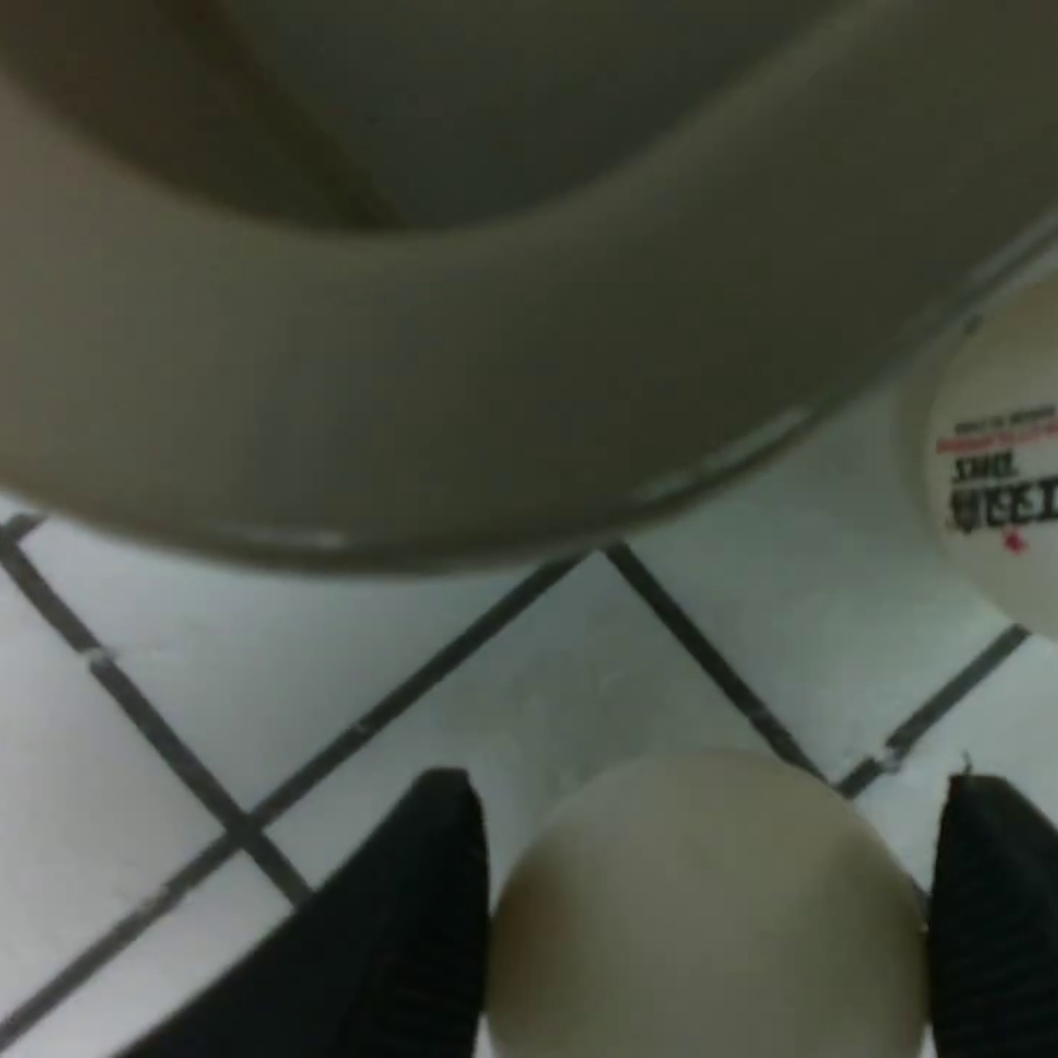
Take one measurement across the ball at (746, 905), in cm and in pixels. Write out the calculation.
True size ≈ 3.6 cm
Edge pixels: (498, 905), (917, 905)
Size in pixels = 917 − 498 = 419 px
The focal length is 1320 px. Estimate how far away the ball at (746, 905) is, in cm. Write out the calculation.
Depth = focal length × true size / size in pixels = 1320 × 3.6 / 419 = 11.3 cm
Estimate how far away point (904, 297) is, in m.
0.059
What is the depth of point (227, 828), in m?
0.137
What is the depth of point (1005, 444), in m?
0.131
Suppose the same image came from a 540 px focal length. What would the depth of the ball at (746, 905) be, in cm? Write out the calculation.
Depth = focal length × true size / size in pixels = 540 × 3.6 / 419 = 4.6 cm
